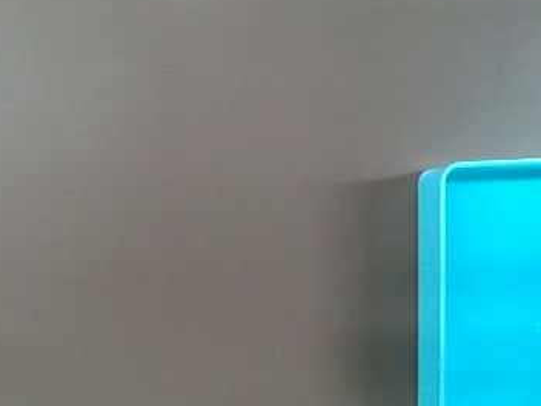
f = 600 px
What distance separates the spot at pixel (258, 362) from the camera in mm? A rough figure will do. 563
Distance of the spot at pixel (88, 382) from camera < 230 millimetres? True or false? false
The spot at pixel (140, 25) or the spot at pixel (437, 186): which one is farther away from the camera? spot at pixel (140, 25)
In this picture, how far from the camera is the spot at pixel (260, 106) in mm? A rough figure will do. 543
